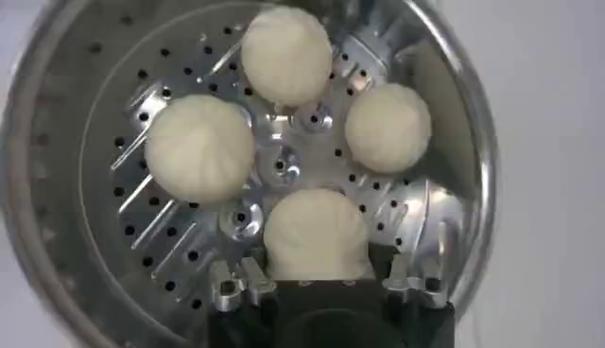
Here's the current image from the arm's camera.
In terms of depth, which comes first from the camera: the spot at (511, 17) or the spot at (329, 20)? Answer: The spot at (329, 20).
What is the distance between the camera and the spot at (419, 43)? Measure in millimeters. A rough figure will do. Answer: 250 millimetres.
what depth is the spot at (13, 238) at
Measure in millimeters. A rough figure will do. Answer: 138 millimetres.
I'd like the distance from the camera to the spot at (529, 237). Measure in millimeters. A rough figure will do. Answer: 426 millimetres.
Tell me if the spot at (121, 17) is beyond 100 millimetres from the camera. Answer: Yes.
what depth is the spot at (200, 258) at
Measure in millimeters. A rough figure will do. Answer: 229 millimetres.
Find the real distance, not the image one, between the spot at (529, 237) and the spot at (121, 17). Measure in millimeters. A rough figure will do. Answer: 518 millimetres.
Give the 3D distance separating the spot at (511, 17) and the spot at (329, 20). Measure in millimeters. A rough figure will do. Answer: 305 millimetres.
